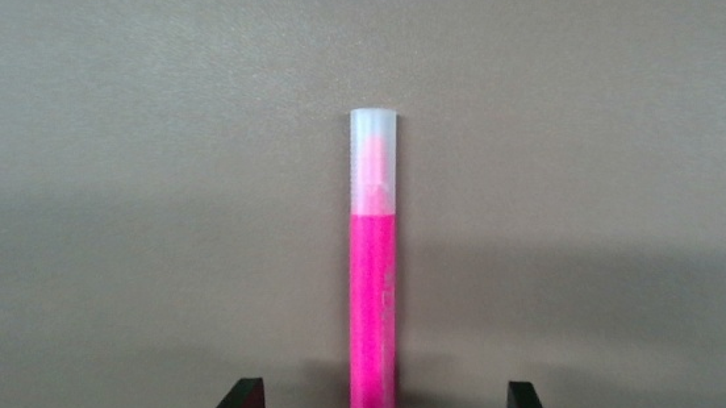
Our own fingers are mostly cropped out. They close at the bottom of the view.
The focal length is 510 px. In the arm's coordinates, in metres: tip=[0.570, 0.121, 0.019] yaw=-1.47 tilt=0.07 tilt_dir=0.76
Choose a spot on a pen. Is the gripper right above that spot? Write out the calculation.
Pen: at (374, 308)
Where the gripper would land: (394, 386)
Gap right in the image ≈ -0.006 m
Gap up in the image ≈ 0.029 m
Image right, in the arm's axes = (cos(yaw), sin(yaw)) = (cos(-1.47), sin(-1.47)) = (0.101, -0.995)
Image up, in the arm's axes = (-sin(yaw), cos(yaw)) = (0.995, 0.101)
Move = gap right × image right + gap up × image up = -0.006 × (0.101, -0.995) + 0.029 × (0.995, 0.101) = (0.028, 0.009) m
New position = tip + move = (0.570, 0.121) + (0.028, 0.009) = (0.598, 0.130) m
Distance to move = √(0.028² + 0.009²) = 0.029 m
Lined up (within 0.02 m)? 0.029 ≥ 0.02, so no
